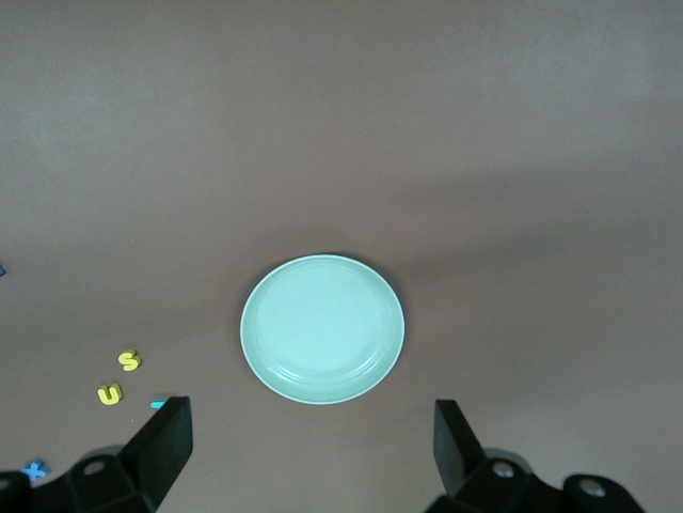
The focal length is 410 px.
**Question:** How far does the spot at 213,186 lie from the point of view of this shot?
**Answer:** 0.466 m

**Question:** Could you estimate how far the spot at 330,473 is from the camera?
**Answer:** 0.590 m

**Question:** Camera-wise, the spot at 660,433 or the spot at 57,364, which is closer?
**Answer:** The spot at 57,364

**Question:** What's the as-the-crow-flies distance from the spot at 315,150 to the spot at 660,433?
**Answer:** 0.650 m

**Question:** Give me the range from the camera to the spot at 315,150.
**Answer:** 0.462 m

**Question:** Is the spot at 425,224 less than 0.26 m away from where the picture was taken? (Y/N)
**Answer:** N

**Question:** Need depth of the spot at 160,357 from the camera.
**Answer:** 0.520 m

